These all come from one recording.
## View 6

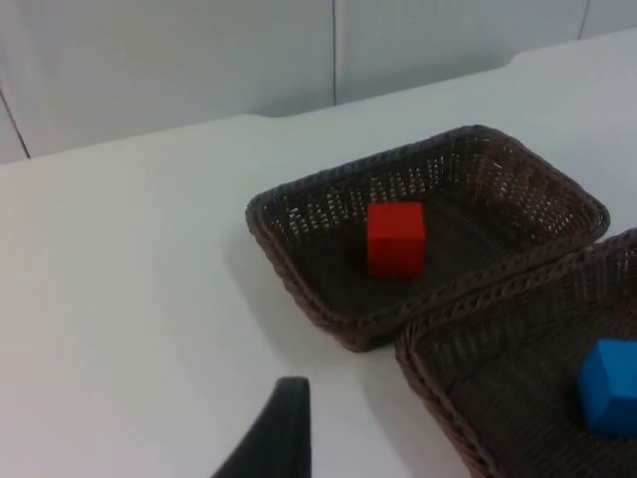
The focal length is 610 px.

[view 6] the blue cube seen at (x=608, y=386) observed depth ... 16.6in
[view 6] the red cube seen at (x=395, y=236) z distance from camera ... 20.6in
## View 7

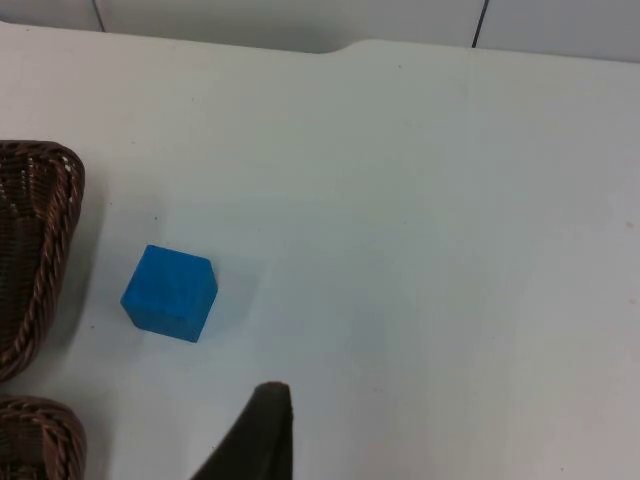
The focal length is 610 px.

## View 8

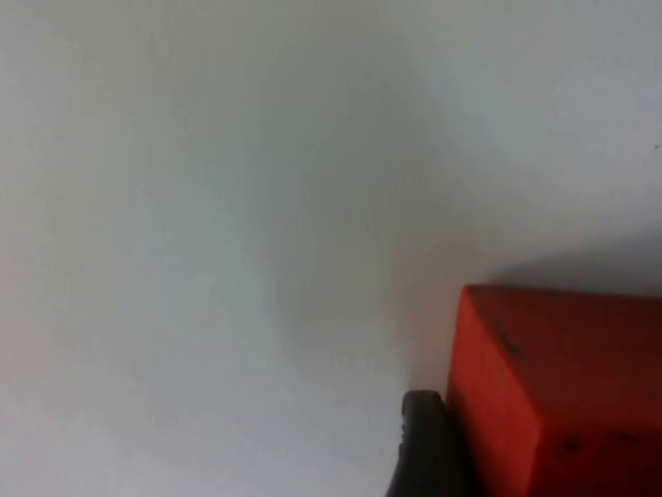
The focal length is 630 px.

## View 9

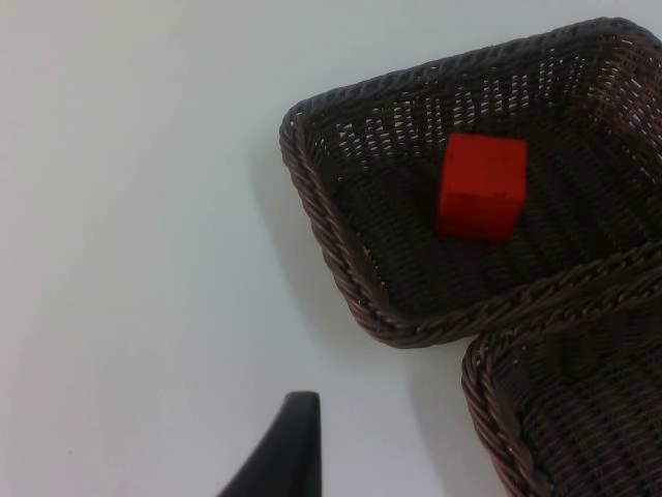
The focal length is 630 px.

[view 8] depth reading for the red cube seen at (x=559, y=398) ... 3.0in
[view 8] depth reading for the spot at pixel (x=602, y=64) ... 4.1in
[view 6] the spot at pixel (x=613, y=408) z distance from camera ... 16.6in
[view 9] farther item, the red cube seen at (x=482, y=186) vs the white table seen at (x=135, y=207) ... the white table
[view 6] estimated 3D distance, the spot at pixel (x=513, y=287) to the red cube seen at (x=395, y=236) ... 4.1in
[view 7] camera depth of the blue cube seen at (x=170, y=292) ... 16.9in
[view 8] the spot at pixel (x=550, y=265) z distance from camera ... 4.5in
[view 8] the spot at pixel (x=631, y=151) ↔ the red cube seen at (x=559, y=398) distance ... 2.0in
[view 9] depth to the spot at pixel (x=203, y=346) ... 16.2in
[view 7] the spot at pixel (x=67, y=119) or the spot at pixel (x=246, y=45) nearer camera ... the spot at pixel (x=67, y=119)
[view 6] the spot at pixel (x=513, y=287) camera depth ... 19.2in
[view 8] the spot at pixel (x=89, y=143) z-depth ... 4.5in
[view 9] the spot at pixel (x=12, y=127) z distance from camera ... 19.7in
